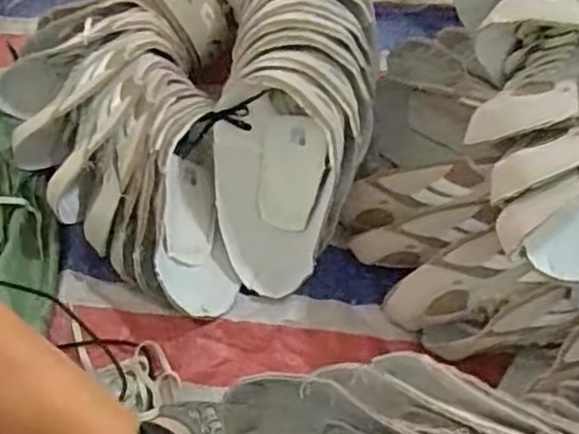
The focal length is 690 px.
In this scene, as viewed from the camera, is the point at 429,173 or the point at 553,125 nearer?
the point at 553,125

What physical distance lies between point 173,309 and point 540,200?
1.300 ft

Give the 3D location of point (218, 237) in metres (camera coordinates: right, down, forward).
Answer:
(-0.086, 0.023, 0.810)

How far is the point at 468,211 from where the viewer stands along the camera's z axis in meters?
0.739

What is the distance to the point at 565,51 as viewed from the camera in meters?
0.683

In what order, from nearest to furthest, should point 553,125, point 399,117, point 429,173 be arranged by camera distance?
point 553,125, point 429,173, point 399,117

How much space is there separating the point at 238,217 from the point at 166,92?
0.169 metres

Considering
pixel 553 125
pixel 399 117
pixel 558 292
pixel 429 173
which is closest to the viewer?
pixel 553 125

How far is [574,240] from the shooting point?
0.685 m

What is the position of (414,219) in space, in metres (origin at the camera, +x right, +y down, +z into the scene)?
(0.132, 0.001, 0.767)

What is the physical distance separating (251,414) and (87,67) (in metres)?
0.489

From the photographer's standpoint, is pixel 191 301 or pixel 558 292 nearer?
pixel 558 292

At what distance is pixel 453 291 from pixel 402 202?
11.2cm

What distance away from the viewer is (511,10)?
0.614 metres

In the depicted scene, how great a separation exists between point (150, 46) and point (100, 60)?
65 millimetres

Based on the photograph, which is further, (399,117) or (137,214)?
(399,117)

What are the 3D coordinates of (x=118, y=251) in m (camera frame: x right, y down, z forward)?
(-0.195, 0.039, 0.764)

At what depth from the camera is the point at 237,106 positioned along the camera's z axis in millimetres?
777

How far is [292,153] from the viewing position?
78.4 centimetres

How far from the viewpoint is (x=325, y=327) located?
0.777 meters

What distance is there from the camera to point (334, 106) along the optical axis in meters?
0.729

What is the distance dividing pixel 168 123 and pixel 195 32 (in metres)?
0.200

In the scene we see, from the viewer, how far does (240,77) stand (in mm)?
756
